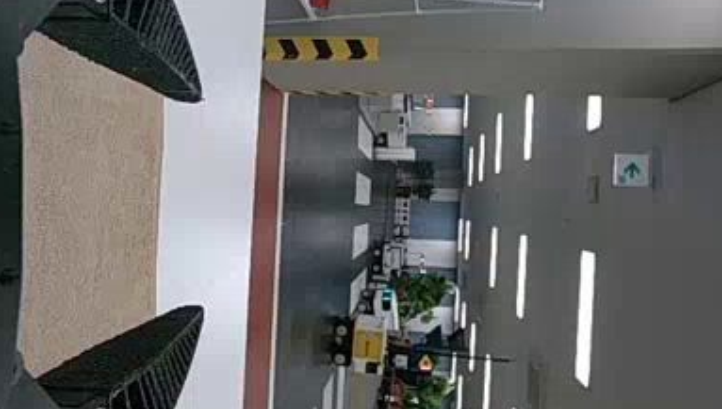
So how far away from us is the surface at x=411, y=227 in this picture? Reply in plain English. -> Roughly 40.9 ft.
So how far away from us is the surface at x=289, y=174 in this picture? Reply in plain English. -> Roughly 11.2 ft.
So how far away from us is the surface at x=679, y=104 in this picture? Reply in plain English. -> Roughly 8.6 ft.
So how far away from us is the surface at x=619, y=106 in this picture? Reply in plain English. -> Roughly 11.2 ft.
So how far away from us is the surface at x=306, y=174 in this picture? Reply in plain English. -> Roughly 12.9 ft.
So how far away from us is the surface at x=694, y=236 in this picture? Reply in plain English. -> Roughly 7.9 ft.
Could you tell me how far apart the surface at x=619, y=106 and the surface at x=679, y=104 really are? Reply in plain English. -> Somewhere around 2.8 ft.
What's the distance from my viewpoint to the surface at x=229, y=21? Reply in plain English. -> About 1.7 ft from the camera.
